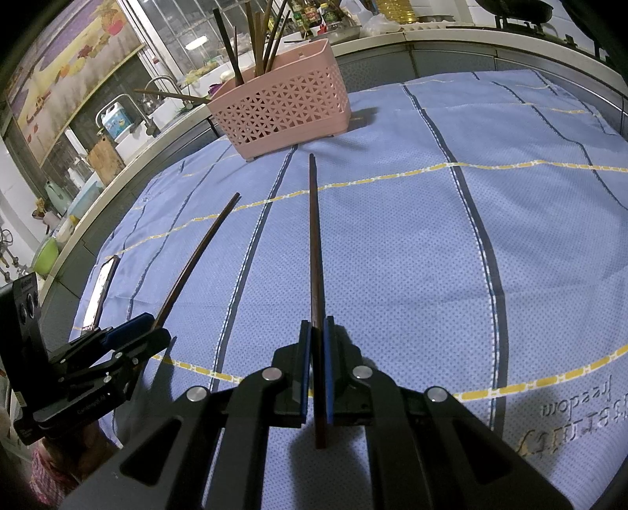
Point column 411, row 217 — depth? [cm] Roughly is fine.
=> 15 centimetres
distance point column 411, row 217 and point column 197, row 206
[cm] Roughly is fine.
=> 26 centimetres
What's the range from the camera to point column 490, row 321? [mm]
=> 92 millimetres
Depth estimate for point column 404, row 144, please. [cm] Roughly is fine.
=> 19 centimetres
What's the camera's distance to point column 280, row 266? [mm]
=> 167 millimetres
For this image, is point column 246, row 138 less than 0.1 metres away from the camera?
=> nope
